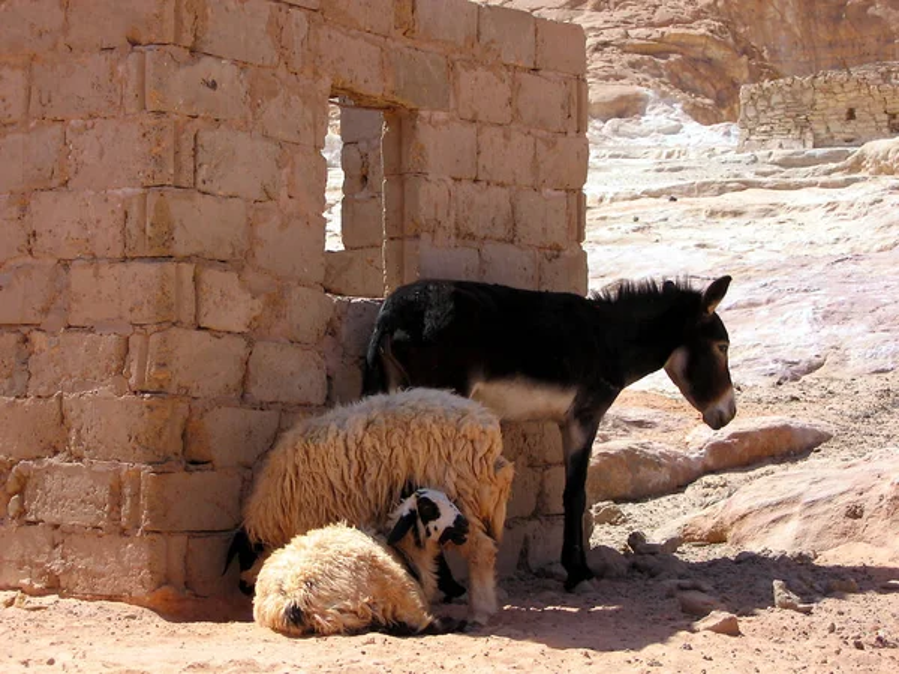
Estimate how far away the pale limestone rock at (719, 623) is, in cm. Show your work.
Edges: (693, 624), (740, 631)
Physical size ~ 22.3 cm
Size in pixels = sqrt((740 - 693)**2 + (631 - 624)**2) = 48 px
Focal length ~ 1430 px
Distance from the camera = focal length * physical size / size in pixels = 1430 * 22.3 / 48 = 664.4 cm
